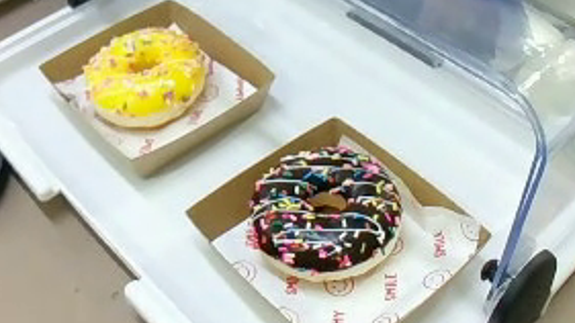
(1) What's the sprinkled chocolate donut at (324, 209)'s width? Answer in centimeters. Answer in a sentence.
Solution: The sprinkled chocolate donut at (324, 209) is approximately 9.0 cm in width.
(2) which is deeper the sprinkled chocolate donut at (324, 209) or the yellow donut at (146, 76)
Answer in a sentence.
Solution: Between the sprinkled chocolate donut at (324, 209) and the yellow donut at (146, 76), the more distant from the lens is the yellow donut.
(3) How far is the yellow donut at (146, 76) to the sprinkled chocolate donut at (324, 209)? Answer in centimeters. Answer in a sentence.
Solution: Measured point to point, the yellow donut at (146, 76) and the sprinkled chocolate donut at (324, 209) are 18.1 cm apart.
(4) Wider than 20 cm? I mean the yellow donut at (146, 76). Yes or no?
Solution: No.
